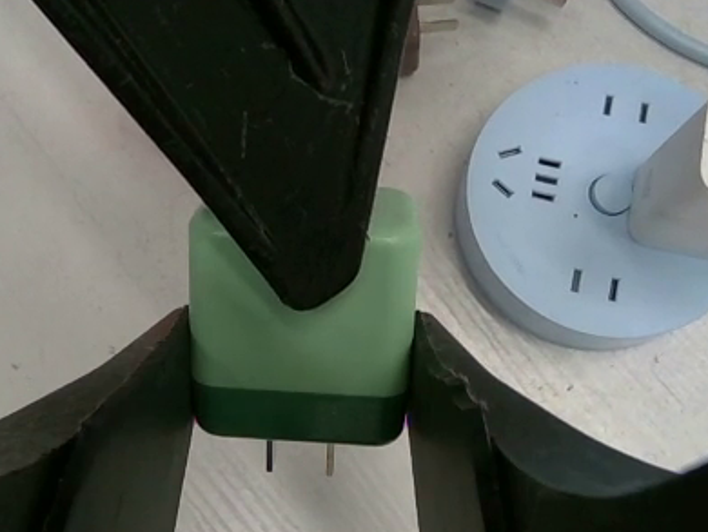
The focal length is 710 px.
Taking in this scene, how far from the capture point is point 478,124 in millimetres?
285

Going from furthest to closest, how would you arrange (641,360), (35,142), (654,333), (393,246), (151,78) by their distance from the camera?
(35,142) → (641,360) → (654,333) → (393,246) → (151,78)

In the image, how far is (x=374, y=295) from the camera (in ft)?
0.396

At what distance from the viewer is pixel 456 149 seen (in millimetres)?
283

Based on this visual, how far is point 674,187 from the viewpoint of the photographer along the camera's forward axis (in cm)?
20.7

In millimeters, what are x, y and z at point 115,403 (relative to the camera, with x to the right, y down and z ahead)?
(-31, 18, 93)

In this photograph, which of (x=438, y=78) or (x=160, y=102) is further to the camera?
(x=438, y=78)

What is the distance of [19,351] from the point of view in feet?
0.882

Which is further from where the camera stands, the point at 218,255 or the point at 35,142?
the point at 35,142

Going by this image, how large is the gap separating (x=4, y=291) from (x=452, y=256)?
0.175m

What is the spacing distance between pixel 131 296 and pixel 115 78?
19.5cm

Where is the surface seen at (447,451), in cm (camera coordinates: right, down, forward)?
(1.2, 2.5, 9.6)

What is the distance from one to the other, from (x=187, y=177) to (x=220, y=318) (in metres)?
0.032

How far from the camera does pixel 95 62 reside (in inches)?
3.45

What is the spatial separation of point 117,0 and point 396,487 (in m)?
0.206

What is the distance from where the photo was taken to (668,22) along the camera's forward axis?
29.3cm

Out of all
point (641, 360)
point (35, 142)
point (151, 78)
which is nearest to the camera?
point (151, 78)

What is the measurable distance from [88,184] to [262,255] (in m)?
0.200

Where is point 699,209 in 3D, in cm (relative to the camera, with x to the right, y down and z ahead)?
(9.7, -1.6, 20.2)

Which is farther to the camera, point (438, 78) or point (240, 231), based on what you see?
point (438, 78)

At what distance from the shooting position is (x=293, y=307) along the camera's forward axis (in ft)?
0.384

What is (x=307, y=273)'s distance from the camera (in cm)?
11.3
